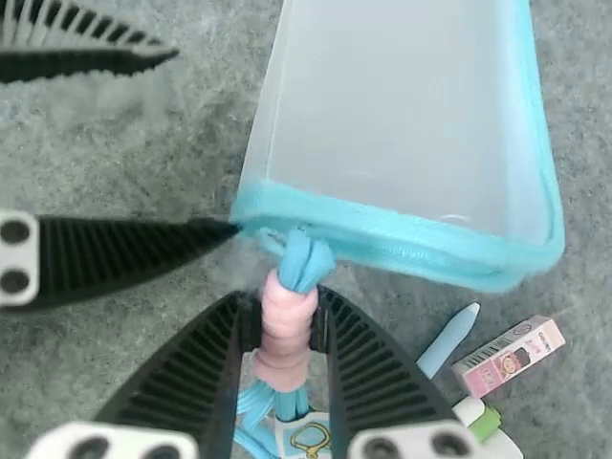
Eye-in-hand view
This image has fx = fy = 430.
distance the blue pen @ (448, 343) to the pink box @ (509, 354): 3.1 cm.
camera-to-blue pen distance: 23.5 cm.
longest extent of the pink box: 5.9 cm.
